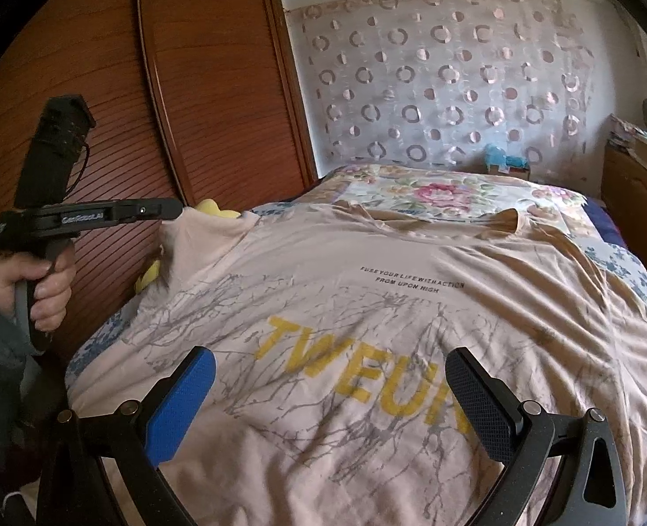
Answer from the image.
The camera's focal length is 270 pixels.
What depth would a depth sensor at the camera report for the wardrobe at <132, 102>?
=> About 61.9 centimeters.
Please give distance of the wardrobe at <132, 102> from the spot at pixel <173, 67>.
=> About 20.2 centimeters, straight-line.
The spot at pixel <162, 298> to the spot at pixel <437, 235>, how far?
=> About 45.6 centimeters.
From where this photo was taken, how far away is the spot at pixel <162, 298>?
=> 40.0 centimeters or so.
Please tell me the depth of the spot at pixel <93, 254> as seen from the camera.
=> Roughly 61.6 centimeters.
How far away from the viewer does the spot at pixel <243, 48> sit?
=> 91.0 centimeters or so.
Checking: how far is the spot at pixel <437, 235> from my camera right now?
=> It's about 40.2 centimeters away.
